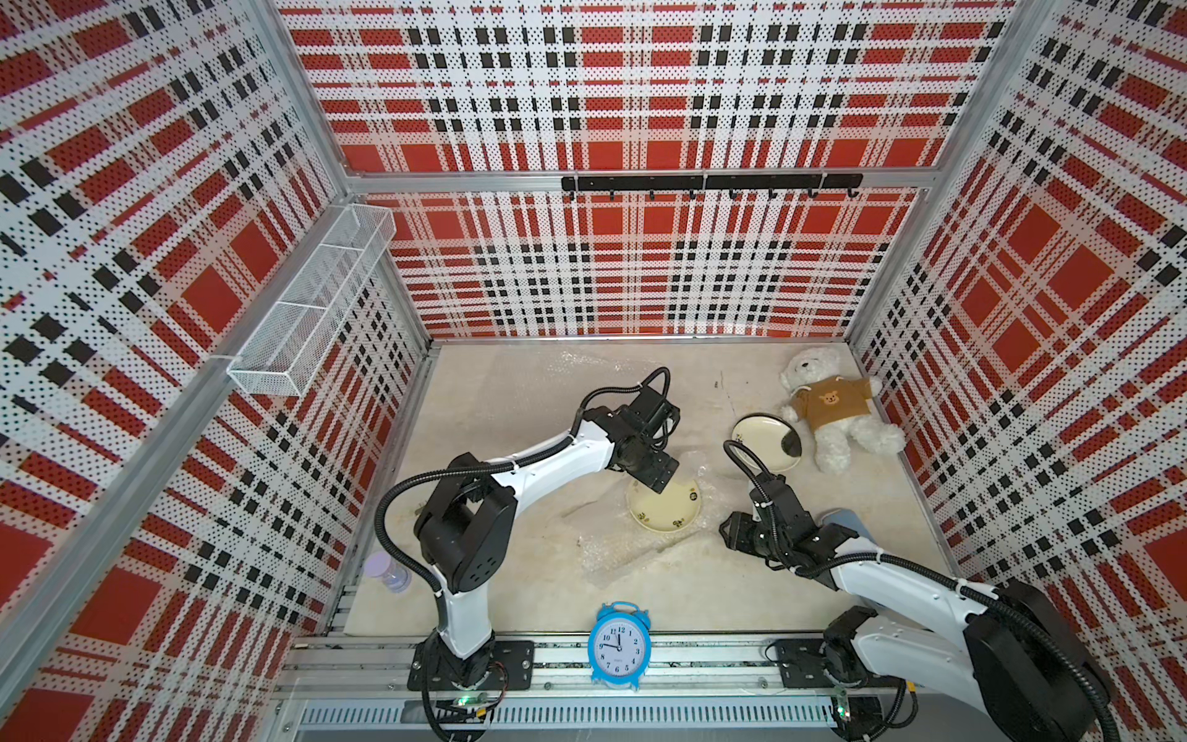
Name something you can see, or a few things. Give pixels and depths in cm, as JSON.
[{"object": "white teddy bear brown shirt", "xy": [839, 409], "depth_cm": 99.8}, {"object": "black hook rail", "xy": [652, 183], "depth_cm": 89.3}]
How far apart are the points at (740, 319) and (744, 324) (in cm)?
2.0
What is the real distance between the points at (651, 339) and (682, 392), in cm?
27.3
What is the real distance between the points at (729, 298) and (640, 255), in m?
0.283
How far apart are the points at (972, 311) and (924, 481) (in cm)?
37.8
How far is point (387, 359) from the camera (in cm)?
110.3
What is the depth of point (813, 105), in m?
0.826
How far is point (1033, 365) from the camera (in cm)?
73.1
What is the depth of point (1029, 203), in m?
0.738
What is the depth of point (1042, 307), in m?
0.718
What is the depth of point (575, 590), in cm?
83.4
